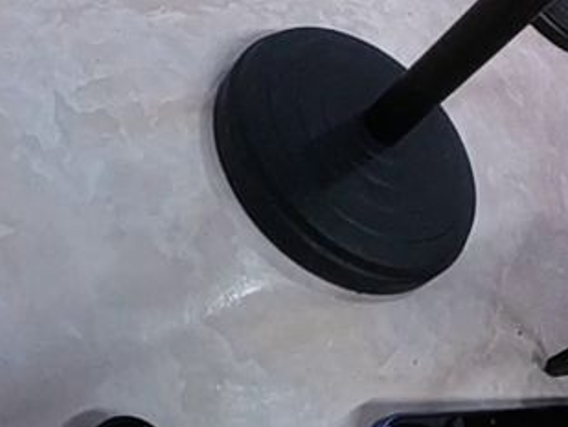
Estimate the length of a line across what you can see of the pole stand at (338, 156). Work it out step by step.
Actual span ~ 10.6 cm
Edge pixels: (244, 52), (442, 270)
Span in the image = sqrt((442 - 244)**2 + (270 - 52)**2) = 294 px
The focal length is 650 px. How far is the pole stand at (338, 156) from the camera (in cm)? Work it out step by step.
Distance from the camera = focal length * actual span / span in the image = 650 * 10.6 / 294 = 23.4 cm
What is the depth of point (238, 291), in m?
0.202
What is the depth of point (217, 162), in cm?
21.9
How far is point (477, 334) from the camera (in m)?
0.238
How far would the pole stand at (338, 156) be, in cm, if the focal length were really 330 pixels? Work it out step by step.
Distance from the camera = focal length * actual span / span in the image = 330 * 10.6 / 294 = 11.9 cm
